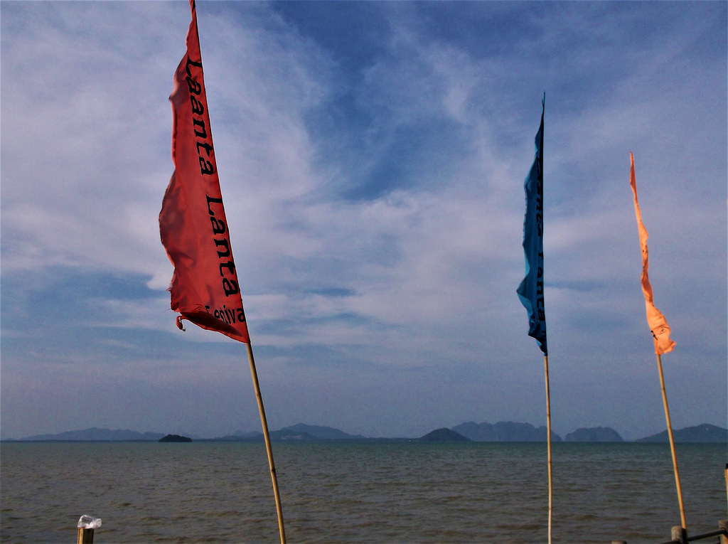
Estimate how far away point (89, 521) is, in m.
4.87
